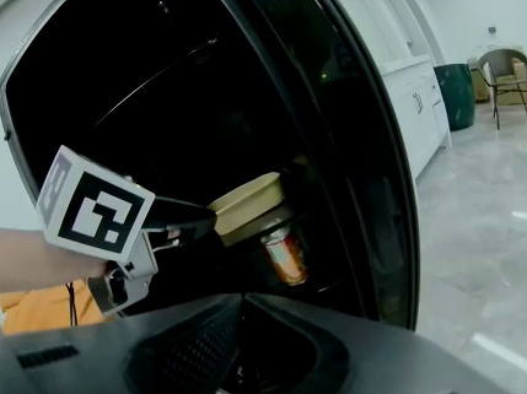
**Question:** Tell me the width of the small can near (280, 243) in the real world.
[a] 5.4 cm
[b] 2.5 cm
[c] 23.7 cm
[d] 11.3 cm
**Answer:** a

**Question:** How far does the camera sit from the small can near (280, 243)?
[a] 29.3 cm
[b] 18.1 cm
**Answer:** a

